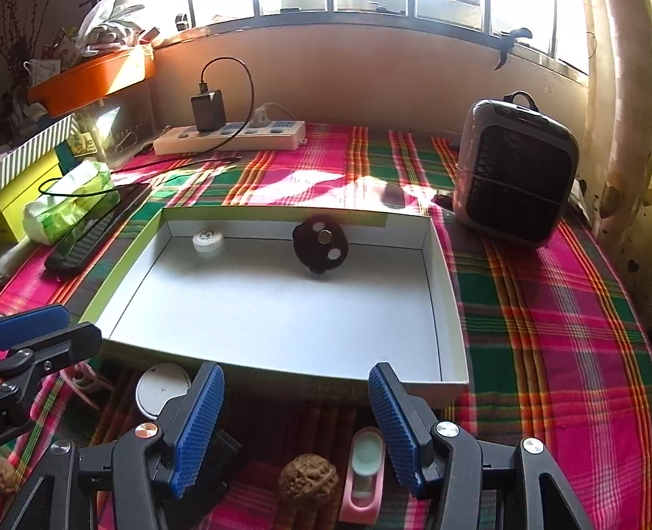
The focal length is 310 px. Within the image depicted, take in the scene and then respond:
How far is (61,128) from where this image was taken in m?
0.33

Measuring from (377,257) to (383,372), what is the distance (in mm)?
159

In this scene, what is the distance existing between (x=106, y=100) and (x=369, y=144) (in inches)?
18.78

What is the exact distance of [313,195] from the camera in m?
0.33

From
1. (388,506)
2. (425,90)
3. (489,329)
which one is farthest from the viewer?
(425,90)

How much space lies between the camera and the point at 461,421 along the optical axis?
0.16 m

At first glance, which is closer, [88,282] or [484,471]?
[484,471]

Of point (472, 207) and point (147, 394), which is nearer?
point (147, 394)

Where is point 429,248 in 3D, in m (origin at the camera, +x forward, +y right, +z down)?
(0.243, 0.084, -0.015)

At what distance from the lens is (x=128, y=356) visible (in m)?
0.16

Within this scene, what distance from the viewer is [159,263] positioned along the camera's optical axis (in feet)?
0.82

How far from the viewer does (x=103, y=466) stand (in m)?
0.05

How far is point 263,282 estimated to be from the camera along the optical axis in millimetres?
235

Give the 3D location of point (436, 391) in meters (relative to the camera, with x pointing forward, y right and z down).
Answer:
(0.143, 0.059, 0.063)

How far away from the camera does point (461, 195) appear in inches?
10.83

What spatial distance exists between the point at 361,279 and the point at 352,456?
0.14 meters

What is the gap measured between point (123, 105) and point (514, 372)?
2.315ft

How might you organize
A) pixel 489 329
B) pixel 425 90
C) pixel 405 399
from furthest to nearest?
1. pixel 425 90
2. pixel 489 329
3. pixel 405 399

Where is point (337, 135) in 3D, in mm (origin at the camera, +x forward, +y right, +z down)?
(483, 23, -214)

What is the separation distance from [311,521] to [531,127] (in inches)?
12.63

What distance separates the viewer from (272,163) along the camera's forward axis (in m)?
0.40

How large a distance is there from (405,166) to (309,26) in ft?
1.06

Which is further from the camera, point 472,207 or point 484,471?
point 472,207
